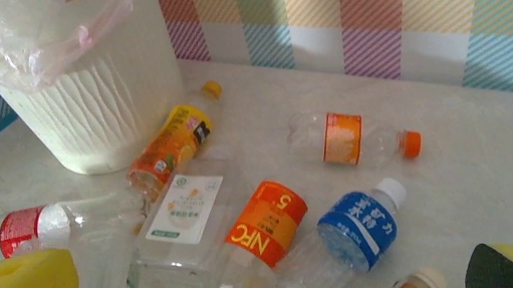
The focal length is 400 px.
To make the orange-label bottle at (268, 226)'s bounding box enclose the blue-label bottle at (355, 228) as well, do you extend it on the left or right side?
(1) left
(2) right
(2)
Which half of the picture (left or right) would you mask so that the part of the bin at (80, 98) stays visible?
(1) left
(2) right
(2)
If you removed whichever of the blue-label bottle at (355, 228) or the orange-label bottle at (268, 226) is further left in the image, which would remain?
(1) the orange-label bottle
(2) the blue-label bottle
(2)
